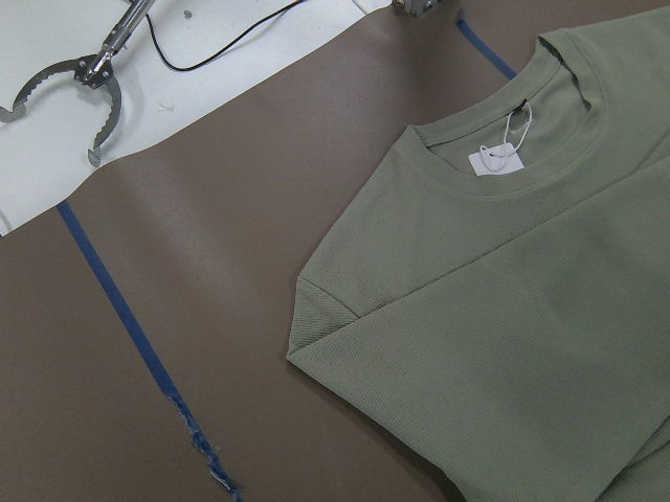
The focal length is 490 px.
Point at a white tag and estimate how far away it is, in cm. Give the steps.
Pixel: (494, 162)
Endpoints: (474, 167), (517, 155)
Span in the image = √((517 - 474)² + (167 - 155)²) = 45 px
True span ≈ 4.0 cm
Depth = focal length · true span / span in the image = 490 · 4.0 / 45 = 43.6 cm
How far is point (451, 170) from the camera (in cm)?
41.7
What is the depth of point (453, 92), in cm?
44.6
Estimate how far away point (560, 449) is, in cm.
33.4
